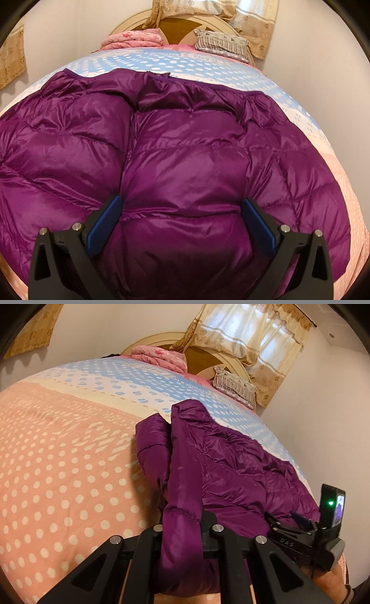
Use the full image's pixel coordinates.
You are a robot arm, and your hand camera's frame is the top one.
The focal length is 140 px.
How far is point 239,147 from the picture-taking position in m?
0.118

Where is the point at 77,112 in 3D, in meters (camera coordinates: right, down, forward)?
(-0.100, -0.044, 0.106)

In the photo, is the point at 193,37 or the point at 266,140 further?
the point at 193,37

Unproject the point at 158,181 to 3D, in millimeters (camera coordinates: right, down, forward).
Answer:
(-15, 16, 94)

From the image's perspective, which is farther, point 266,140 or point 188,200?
point 266,140

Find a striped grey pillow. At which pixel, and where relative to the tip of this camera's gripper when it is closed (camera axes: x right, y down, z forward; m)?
(220,43), offset (0.392, -1.163, 0.892)

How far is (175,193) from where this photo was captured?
91 mm

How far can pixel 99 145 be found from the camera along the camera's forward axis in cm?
9.9

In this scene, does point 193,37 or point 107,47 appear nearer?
point 107,47

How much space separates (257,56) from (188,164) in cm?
184.9

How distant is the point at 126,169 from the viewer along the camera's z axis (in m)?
0.106

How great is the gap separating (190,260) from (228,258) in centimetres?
2.4

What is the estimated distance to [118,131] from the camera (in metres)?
0.113

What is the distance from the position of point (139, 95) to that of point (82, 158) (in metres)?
0.088

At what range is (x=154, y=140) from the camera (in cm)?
11.5

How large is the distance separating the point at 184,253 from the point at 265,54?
1953mm

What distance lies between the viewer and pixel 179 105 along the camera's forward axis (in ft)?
0.486

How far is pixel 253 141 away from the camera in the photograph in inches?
4.97
